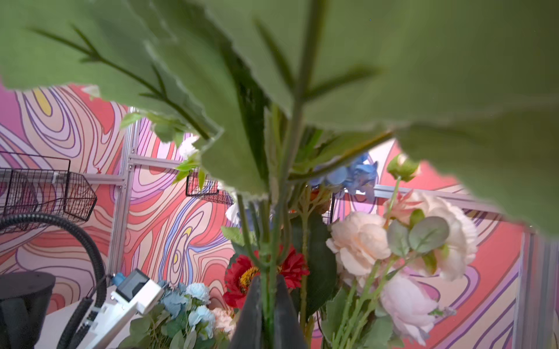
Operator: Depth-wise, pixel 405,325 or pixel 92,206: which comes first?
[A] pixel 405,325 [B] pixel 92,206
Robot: A
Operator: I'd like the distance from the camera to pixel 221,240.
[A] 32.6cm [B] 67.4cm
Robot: B
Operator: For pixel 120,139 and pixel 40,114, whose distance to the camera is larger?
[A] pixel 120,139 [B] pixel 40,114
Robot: A
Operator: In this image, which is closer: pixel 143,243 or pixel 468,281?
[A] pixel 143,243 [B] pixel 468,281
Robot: B
